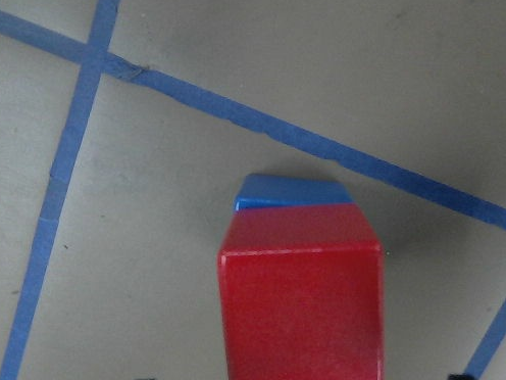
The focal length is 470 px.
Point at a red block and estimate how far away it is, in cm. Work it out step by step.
Position in the image: (299, 268)
Edges: (222, 300), (381, 295)
Apparent span = √((381 - 222)² + (300 - 295)²) = 159 px
True span ≈ 4.8 cm
Distance = focal length · true span / apparent span = 470 · 4.8 / 159 = 14.2 cm
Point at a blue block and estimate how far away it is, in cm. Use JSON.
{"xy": [263, 191], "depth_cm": 20.0}
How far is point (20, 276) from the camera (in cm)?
25.1
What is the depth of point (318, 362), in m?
0.15
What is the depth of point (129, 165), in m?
0.23
